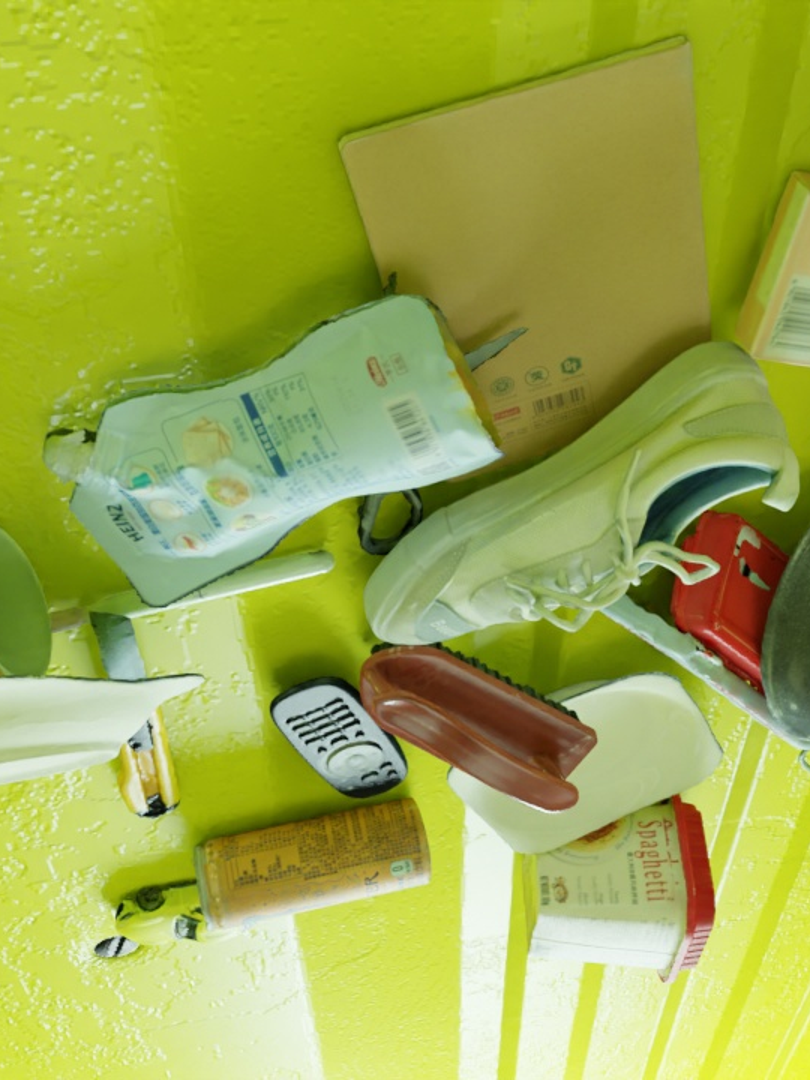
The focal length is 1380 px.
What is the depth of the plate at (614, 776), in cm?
90.7
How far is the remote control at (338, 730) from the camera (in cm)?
82.1
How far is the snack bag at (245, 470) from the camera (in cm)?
61.4
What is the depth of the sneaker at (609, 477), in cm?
68.9
